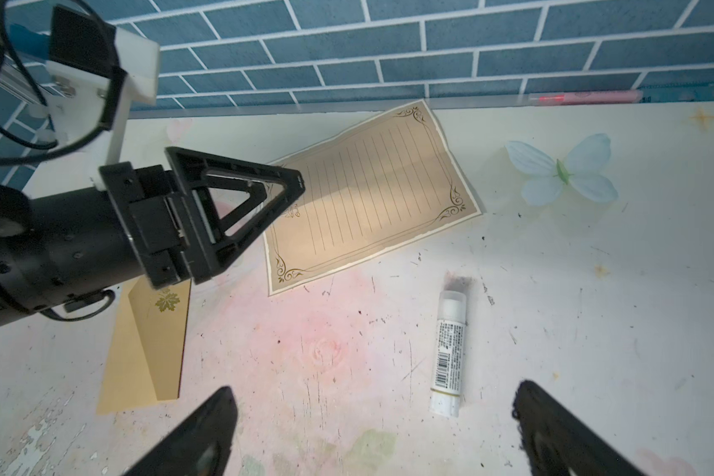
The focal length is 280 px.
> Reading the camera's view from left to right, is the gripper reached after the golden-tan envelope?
Yes
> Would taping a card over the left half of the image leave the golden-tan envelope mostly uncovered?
No
